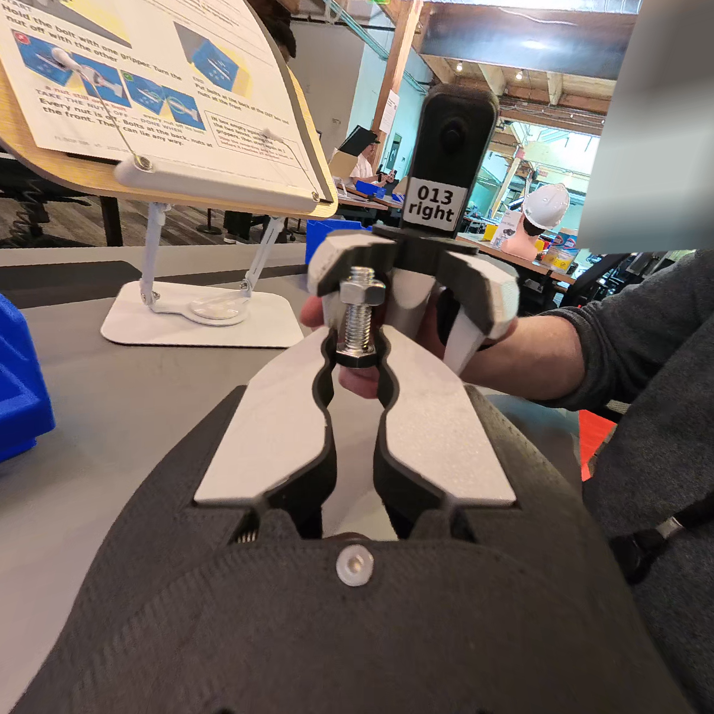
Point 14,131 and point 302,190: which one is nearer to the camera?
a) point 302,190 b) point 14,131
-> b) point 14,131
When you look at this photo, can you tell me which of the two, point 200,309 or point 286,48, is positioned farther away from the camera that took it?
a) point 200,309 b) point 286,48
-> b) point 286,48
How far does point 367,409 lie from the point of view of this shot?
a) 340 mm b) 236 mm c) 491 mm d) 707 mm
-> a) 340 mm
